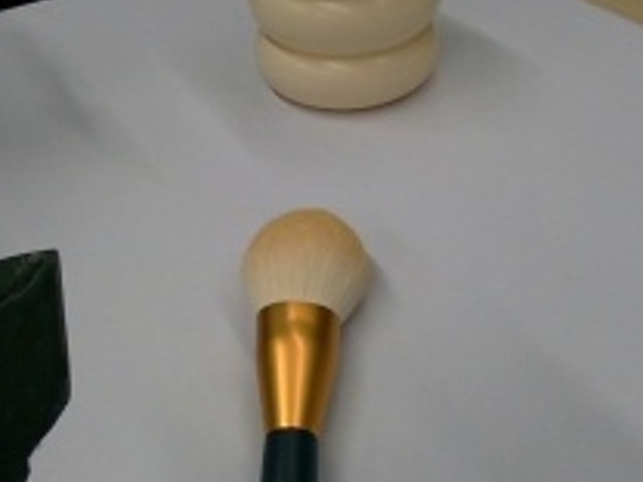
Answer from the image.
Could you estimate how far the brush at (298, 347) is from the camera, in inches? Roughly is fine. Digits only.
9

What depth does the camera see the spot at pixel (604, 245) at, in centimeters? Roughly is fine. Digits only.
28

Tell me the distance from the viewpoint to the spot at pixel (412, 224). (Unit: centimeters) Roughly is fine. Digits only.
30

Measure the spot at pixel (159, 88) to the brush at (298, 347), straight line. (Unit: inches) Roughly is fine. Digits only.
9

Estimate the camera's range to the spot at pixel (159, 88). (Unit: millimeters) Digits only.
387

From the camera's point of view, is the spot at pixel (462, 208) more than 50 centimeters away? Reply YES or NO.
NO.

